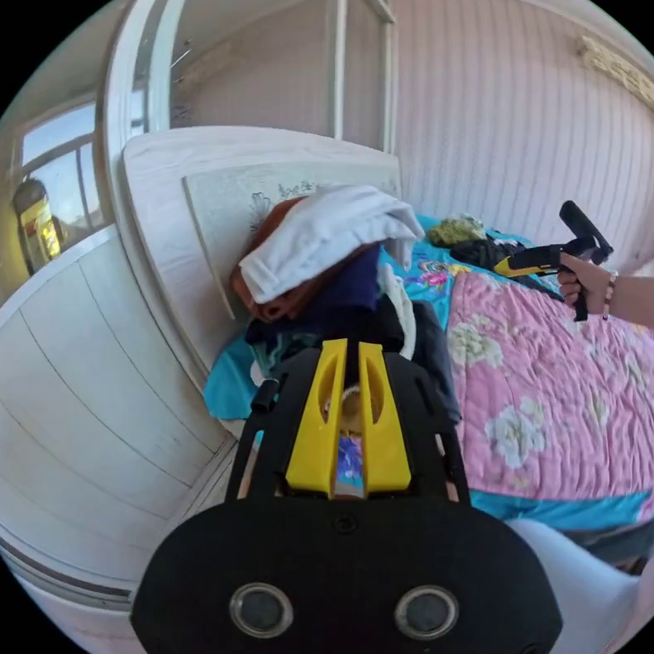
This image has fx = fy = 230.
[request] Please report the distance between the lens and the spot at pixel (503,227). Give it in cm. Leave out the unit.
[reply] 158.5
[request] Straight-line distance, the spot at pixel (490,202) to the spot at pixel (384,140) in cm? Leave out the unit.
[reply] 104.0
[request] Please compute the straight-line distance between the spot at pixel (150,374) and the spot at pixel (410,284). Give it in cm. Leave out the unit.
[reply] 90.3
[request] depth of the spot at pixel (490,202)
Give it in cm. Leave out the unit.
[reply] 151.0
